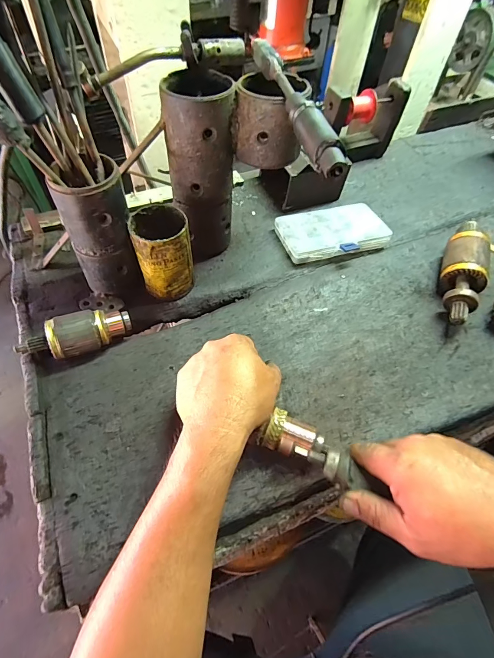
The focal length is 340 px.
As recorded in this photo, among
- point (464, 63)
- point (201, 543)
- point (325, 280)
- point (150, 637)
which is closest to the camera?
point (150, 637)

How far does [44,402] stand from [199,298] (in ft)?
0.814

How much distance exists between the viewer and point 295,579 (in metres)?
0.999

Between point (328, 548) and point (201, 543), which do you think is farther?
point (328, 548)

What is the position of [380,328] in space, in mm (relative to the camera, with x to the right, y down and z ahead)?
(190, -2, 506)

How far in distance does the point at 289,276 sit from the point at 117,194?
0.278 metres

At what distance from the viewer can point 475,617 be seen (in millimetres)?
528

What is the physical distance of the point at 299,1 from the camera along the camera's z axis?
0.721 meters

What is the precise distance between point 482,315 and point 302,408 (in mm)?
319

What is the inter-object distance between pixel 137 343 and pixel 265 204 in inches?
14.29

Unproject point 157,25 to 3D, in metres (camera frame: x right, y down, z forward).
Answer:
(-0.148, -0.500, 0.552)

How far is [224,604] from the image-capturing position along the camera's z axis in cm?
93.9

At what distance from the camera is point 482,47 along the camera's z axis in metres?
0.934

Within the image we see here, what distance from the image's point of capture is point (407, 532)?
0.287 m

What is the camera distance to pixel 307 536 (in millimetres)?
638

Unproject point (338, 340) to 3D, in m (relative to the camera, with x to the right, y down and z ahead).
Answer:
(0.128, 0.015, 0.495)

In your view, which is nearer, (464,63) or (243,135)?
(243,135)

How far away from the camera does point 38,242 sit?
54.2cm

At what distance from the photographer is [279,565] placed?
1021 millimetres

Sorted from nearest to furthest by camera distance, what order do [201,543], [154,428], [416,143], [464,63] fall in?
[201,543] → [154,428] → [416,143] → [464,63]

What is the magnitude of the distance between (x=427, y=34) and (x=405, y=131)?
8.76 inches

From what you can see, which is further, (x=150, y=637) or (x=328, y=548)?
(x=328, y=548)

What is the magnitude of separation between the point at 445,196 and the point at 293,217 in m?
0.339
